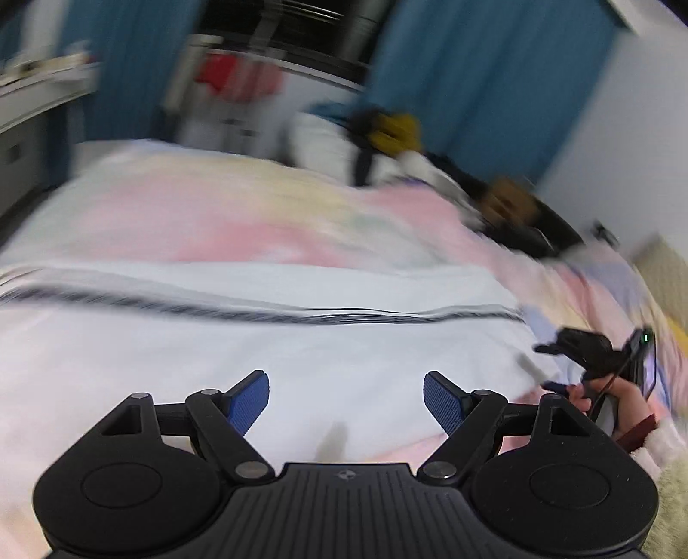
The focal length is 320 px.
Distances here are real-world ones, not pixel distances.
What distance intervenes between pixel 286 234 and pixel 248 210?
3.88 inches

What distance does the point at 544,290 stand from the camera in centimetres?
83.9

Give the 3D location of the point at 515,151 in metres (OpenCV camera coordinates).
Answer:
(1.114, -1.031, 1.853)

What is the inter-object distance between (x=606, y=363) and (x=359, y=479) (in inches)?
16.08

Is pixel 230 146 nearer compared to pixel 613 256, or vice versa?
pixel 613 256

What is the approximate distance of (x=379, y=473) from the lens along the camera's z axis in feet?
0.20

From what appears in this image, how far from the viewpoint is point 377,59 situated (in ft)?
4.36

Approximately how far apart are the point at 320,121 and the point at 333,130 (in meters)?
0.10

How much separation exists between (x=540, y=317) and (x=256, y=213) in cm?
69.7

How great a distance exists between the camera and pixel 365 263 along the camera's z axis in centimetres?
55.8

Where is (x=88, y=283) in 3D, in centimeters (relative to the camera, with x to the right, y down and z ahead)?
(-28.4, -2.0, 26.4)

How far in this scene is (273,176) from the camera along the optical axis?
69.0 centimetres

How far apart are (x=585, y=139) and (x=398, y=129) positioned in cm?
151.3

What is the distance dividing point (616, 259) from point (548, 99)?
1.32 meters

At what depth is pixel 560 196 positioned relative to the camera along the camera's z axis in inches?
75.32

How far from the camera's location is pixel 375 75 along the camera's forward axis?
4.555 ft

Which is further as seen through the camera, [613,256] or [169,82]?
[169,82]

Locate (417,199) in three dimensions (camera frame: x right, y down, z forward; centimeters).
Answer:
(16.8, -26.7, 80.8)

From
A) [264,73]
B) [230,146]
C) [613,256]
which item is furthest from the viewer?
[230,146]

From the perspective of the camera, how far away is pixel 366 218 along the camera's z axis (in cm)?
71.7

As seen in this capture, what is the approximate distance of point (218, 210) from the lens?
1.712 feet

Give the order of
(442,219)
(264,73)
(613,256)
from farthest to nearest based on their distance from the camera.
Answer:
(264,73), (613,256), (442,219)
